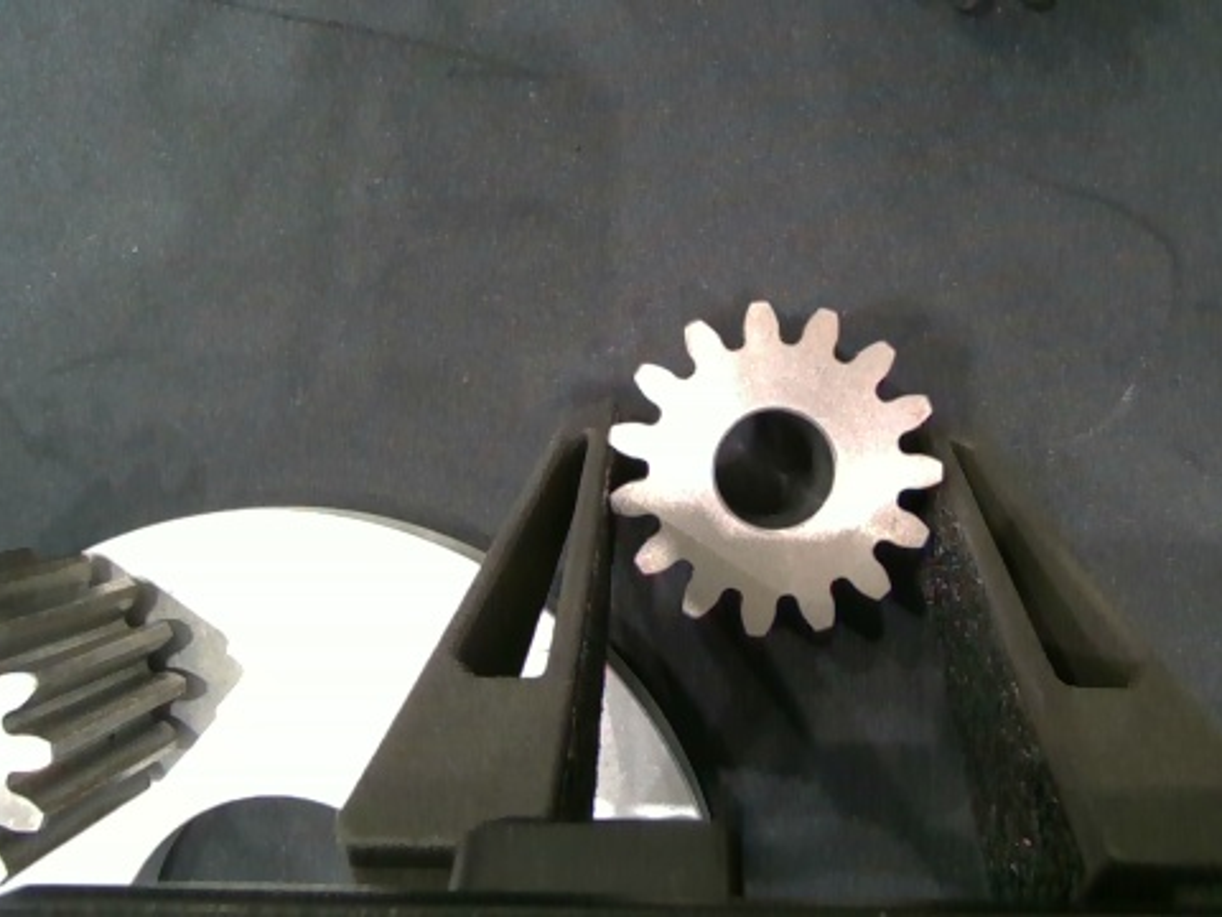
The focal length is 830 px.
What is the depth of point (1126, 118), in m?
0.12
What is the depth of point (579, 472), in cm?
11.3
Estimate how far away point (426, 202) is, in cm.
12.8
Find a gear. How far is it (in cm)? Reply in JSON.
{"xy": [780, 467], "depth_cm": 12.7}
